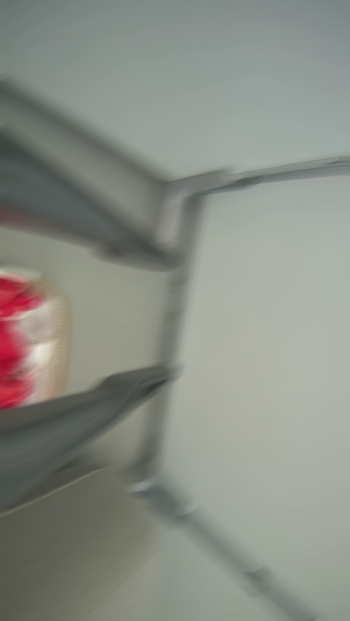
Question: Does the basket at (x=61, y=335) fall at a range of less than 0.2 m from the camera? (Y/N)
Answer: N

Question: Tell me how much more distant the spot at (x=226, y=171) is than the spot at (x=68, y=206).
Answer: 0.415 m

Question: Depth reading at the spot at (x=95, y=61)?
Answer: 0.274 m

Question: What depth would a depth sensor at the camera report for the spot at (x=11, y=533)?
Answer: 0.382 m

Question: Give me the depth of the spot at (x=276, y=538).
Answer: 0.537 m

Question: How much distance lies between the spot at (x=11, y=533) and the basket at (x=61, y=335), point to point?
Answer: 0.356 m

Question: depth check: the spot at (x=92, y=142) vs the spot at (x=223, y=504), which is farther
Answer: The spot at (x=223, y=504)

